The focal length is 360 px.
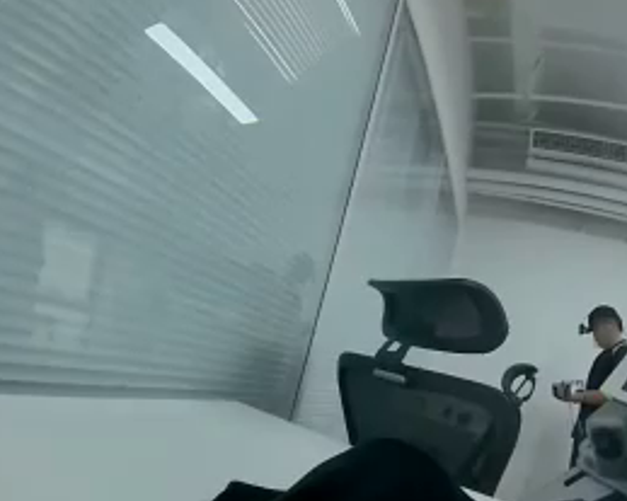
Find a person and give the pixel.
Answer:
(604, 347)

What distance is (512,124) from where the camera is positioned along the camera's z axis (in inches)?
120.73

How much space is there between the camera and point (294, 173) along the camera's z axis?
88.4 centimetres

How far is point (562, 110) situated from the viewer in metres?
2.764

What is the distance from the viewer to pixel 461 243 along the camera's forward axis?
3307 mm

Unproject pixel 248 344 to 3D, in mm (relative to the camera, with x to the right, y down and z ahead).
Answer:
(-145, 205, 779)

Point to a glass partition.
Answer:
[165, 156]

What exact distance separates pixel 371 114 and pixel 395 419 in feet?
3.147

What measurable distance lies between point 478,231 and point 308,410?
2.801 meters

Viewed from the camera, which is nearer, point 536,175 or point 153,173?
point 153,173

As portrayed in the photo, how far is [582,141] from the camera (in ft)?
8.487

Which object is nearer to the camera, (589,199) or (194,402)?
(194,402)

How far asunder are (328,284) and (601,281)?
9.440 feet

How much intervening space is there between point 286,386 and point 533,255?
9.513 feet

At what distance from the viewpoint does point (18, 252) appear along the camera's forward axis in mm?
371

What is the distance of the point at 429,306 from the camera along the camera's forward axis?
78.2 centimetres

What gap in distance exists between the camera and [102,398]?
1.453 feet

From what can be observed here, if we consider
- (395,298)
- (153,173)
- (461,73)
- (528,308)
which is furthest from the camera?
(528,308)

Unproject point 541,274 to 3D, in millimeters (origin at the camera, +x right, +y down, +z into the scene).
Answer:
(1945, 115, 2935)
